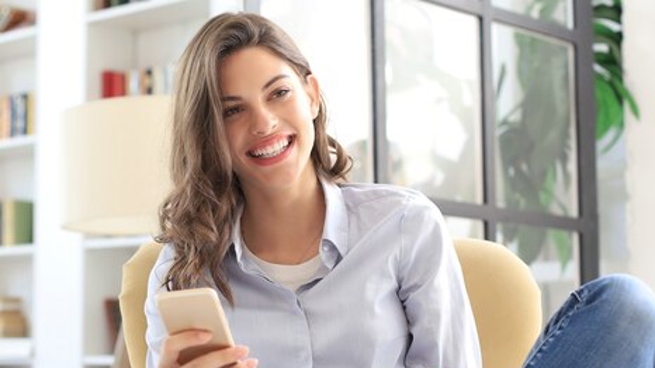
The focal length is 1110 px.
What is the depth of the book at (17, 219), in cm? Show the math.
Edges: (17, 199), (17, 244)
Real size ≈ 17.0 cm
Apparent size = 244 - 199 = 45 px
Depth = focal length * real size / apparent size = 1110 * 17.0 / 45 = 419.3 cm
